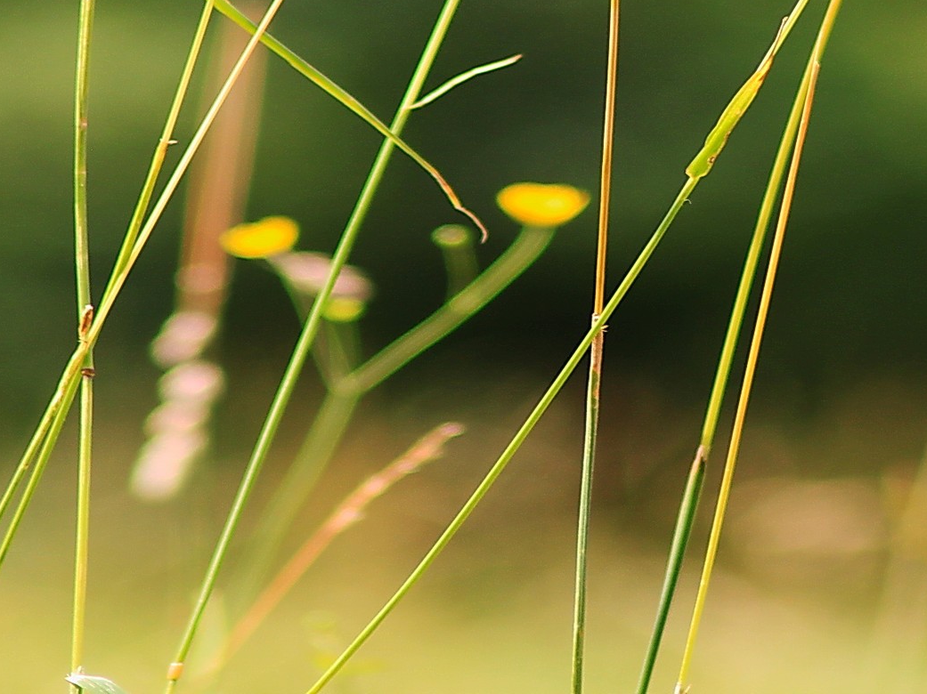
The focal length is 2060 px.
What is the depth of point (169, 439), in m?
0.584
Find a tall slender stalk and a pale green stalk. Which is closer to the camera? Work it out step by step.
Tall slender stalk: at (784, 220), depth ≈ 40.4 cm
Pale green stalk: at (369, 382), depth ≈ 55.9 cm
Comparison: 40.4 < 55.9
Answer: tall slender stalk
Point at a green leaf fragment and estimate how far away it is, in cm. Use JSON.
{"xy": [280, 51], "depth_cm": 38.8}
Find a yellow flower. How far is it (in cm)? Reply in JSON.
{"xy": [541, 204], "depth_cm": 49.8}
